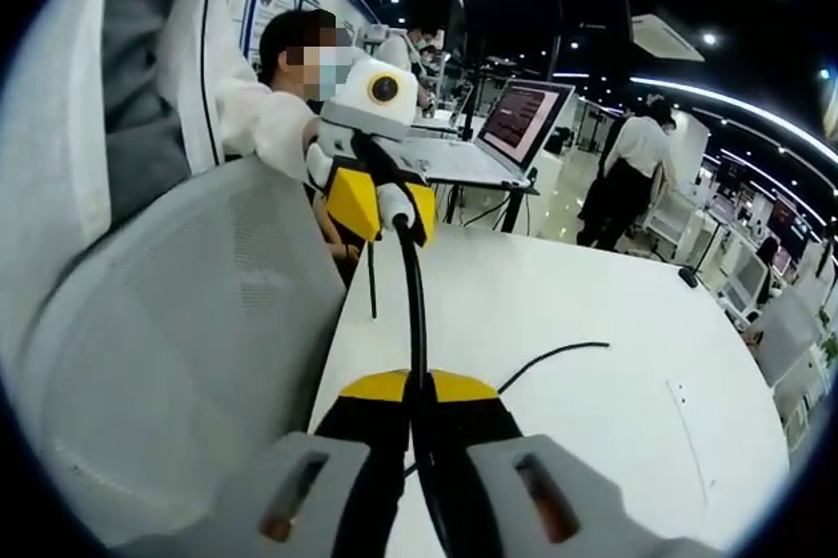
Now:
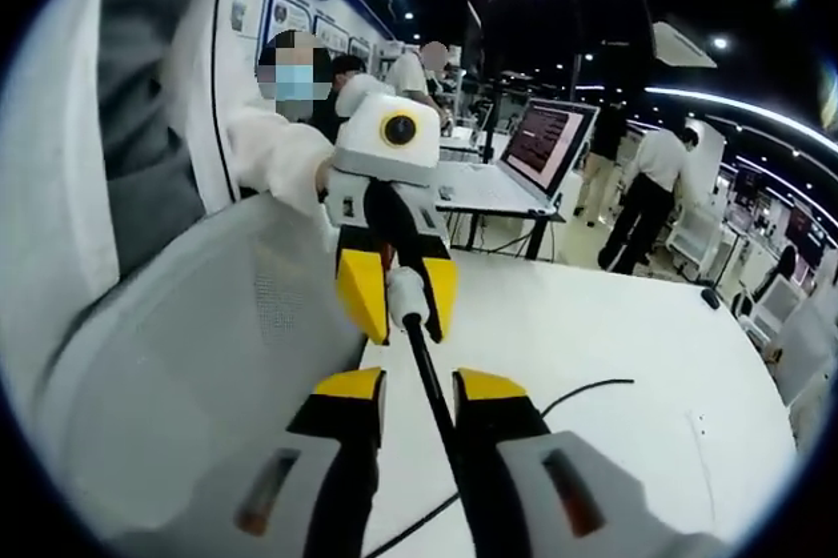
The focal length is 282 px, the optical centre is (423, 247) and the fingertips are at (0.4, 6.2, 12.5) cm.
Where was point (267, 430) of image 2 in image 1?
[249, 397]
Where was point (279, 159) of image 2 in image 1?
[265, 123]
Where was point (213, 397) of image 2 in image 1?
[197, 359]
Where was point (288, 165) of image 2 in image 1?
[274, 129]
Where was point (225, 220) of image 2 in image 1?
[212, 178]
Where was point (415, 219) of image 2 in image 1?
[395, 161]
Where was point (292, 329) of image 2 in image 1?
[273, 292]
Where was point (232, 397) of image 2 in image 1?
[215, 360]
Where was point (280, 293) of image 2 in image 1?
[262, 255]
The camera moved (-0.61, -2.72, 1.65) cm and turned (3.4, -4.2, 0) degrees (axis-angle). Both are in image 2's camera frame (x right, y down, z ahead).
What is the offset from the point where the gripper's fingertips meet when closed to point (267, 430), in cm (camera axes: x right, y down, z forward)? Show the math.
In image 1: (249, 397)
Lens distortion: too large to triangulate
Depth by eye ≈ 21.2 cm
Right of the camera ≈ -16.2 cm
Down from the camera ≈ 19.0 cm
From the fingertips = (right, down, depth) - fingertips = (-16.2, 19.0, 21.2) - (0.4, 6.2, 12.5) = (-16.6, 12.8, 8.7) cm
Between the fingers? no
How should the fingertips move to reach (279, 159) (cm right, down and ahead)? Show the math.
In image 1: (265, 123)
Lens distortion: too large to triangulate
Depth by eye ≈ 25.5 cm
Right of the camera ≈ -15.0 cm
Down from the camera ≈ -9.2 cm
From the fingertips = (right, down, depth) - fingertips = (-15.0, -9.2, 25.5) - (0.4, 6.2, 12.5) = (-15.4, -15.4, 13.0) cm
Between the fingers? no
